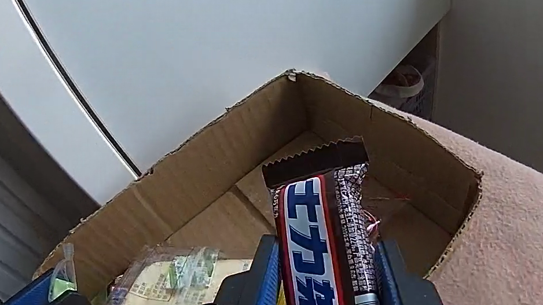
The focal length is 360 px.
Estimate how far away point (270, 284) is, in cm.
9.5
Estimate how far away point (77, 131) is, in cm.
19.5
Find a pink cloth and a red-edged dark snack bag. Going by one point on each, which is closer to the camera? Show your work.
Pink cloth: pixel (542, 257), depth ≈ 19.8 cm
Red-edged dark snack bag: pixel (327, 254), depth ≈ 10.3 cm
Compare the depths: 10.3 < 19.8
Closer: red-edged dark snack bag
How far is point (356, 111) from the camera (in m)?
0.236
